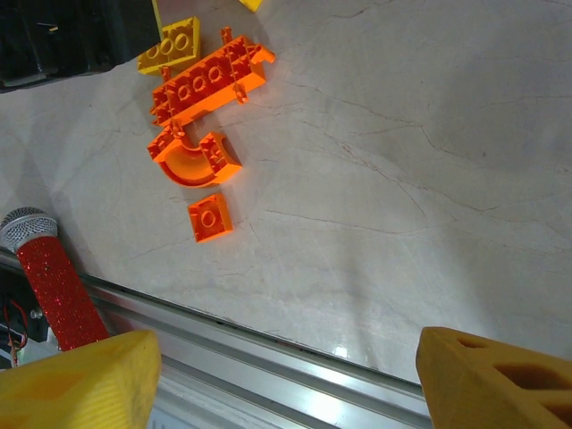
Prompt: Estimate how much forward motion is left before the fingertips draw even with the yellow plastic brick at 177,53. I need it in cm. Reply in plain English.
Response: The gripper's remaining advance to be level with the yellow plastic brick at 177,53 is 24.8cm.

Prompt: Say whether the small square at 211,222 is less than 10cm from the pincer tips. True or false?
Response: False.

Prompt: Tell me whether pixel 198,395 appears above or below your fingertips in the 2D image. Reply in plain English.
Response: In the 2D image, pixel 198,395 is below the fingertips.

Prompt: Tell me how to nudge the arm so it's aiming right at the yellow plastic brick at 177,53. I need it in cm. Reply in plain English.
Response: In its own frame, the gripper should go toward the yellow plastic brick at 177,53 by 8.9cm left and 6.6cm up.

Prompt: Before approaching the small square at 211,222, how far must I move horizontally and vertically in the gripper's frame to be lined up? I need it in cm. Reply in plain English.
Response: The sideways and vertical offset from the gripper's axis to the small square at 211,222 is 5.9cm left and 5.7cm down.

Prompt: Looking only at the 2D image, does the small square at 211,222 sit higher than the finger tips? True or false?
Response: True.

